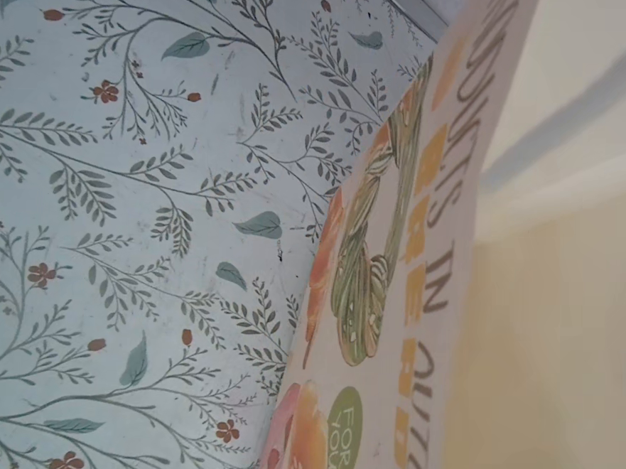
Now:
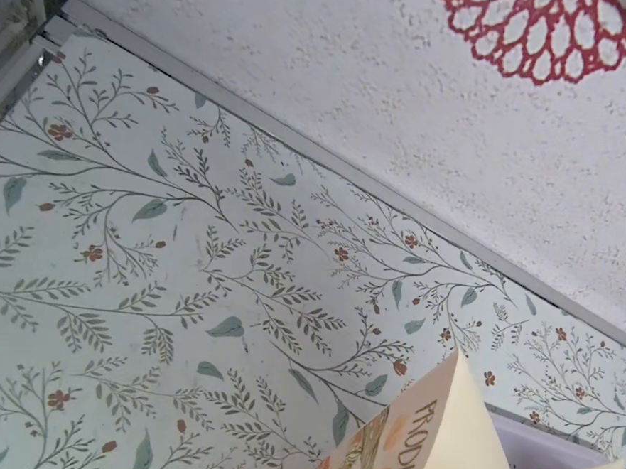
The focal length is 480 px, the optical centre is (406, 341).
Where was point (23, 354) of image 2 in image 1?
[4, 208]
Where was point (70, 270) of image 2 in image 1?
[74, 109]
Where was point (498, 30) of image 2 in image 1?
out of view
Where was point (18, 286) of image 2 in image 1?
[5, 117]
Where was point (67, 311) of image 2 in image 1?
[64, 163]
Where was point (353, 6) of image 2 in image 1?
out of view
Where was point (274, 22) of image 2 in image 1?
out of view
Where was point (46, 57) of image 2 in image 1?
out of view
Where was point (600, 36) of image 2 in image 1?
out of view
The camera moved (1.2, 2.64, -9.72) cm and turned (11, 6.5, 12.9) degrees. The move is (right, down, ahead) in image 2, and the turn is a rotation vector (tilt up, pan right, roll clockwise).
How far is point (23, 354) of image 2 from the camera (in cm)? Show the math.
Match in image 1: (4, 208)
Lens distortion: small, but non-square pixels can throw off triangulation
Estimated depth ≈ 34.8 cm
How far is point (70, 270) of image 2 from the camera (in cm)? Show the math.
Match in image 1: (74, 109)
Lens distortion: small, but non-square pixels can throw off triangulation
Estimated depth ≈ 37.9 cm
